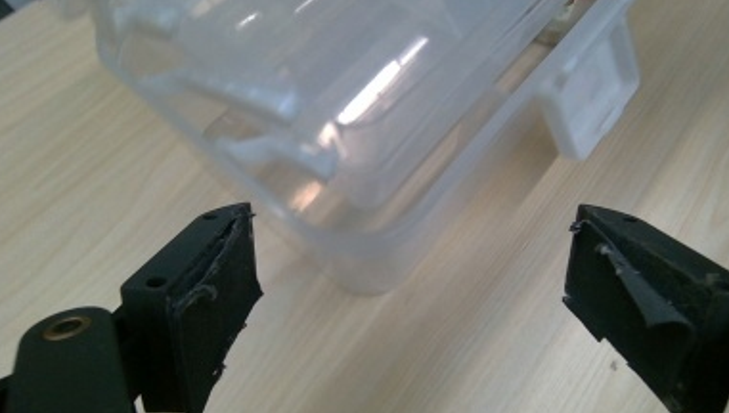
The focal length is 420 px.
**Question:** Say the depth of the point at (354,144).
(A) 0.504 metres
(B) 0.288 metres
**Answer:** B

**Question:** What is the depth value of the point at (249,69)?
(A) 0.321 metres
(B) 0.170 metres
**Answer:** A

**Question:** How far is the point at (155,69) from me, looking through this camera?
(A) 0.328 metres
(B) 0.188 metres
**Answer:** A

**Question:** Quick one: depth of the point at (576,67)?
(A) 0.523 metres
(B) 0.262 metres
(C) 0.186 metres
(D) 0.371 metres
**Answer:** C

